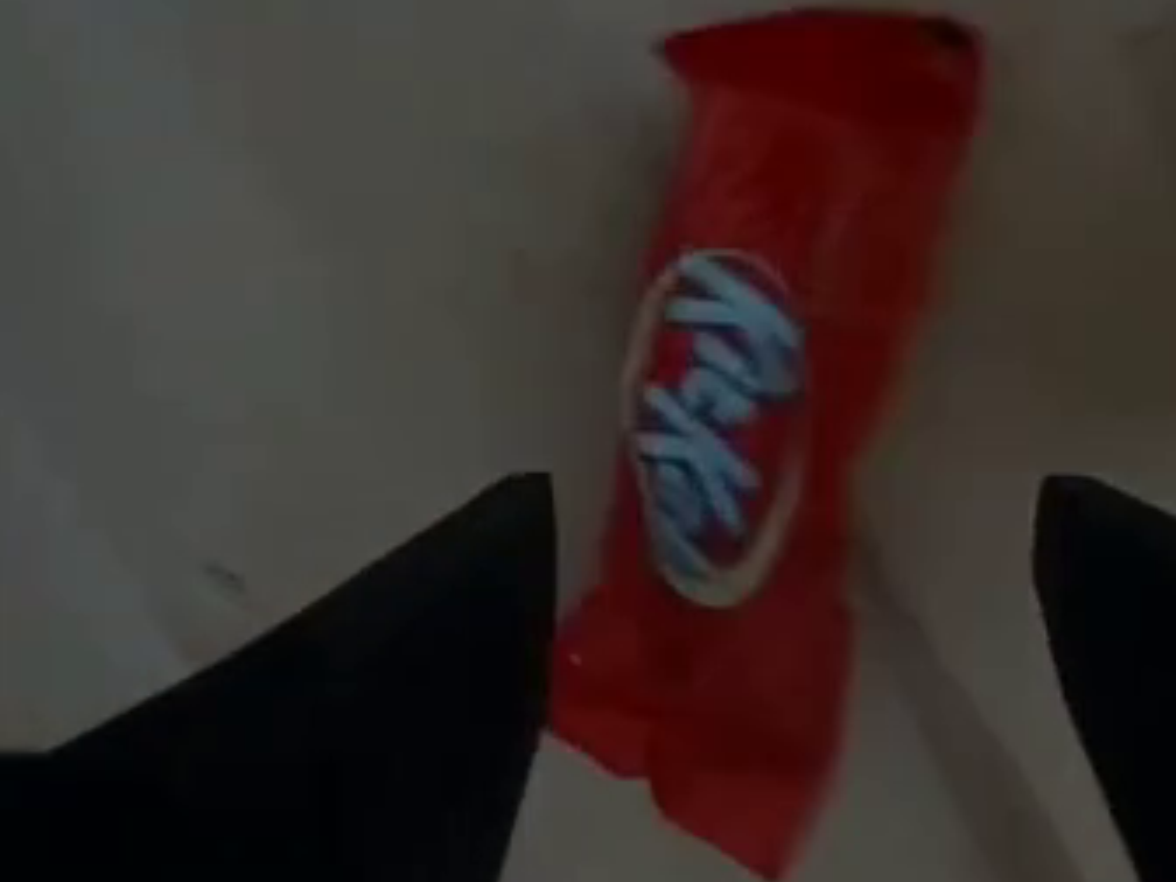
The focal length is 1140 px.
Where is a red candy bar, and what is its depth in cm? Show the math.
Position in the image: (838, 92)
Edge pixels: (672, 816), (832, 13)
Size in pixels = sqrt((832 - 672)**2 + (816 - 13)**2) = 819 px
Physical size ~ 8.2 cm
Depth = focal length * physical size / size in pixels = 1140 * 8.2 / 819 = 11.4 cm
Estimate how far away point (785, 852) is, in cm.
11.4
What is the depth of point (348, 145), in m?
0.13
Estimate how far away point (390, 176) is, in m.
0.13
